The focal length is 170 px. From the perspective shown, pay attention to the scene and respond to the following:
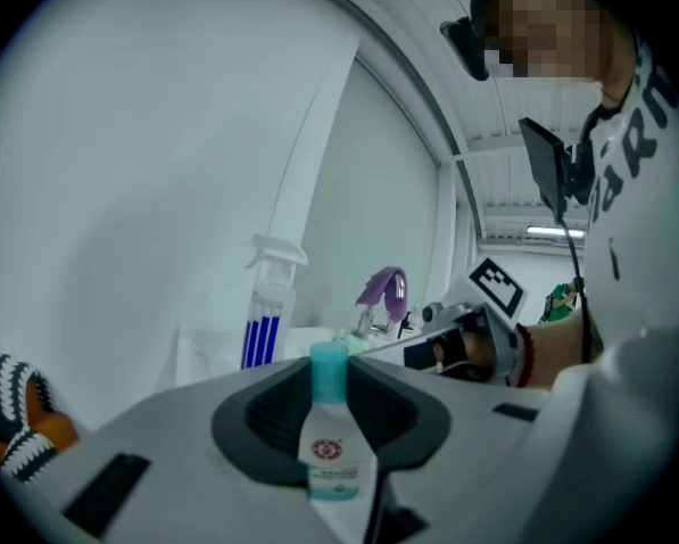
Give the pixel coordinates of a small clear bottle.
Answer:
(334, 444)

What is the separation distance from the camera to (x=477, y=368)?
11.3 cm

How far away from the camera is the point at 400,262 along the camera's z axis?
117.6cm

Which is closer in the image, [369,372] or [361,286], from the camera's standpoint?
[369,372]

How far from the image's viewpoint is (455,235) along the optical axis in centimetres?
230.9

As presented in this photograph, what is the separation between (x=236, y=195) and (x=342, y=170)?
57.3 centimetres

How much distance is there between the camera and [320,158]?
0.450 metres

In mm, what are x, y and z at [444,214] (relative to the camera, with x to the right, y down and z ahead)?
(1086, -595, 1597)

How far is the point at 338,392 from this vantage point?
0.101 meters

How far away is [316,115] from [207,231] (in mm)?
472

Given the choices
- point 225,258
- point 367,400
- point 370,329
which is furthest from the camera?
point 370,329

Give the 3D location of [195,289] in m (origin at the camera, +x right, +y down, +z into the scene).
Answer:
(-0.286, 0.035, 0.277)

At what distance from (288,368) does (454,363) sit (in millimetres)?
121

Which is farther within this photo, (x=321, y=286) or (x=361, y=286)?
(x=361, y=286)

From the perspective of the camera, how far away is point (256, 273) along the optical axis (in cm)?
36.5

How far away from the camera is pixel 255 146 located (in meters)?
0.325

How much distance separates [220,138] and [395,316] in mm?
618

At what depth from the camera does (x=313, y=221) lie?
660 millimetres
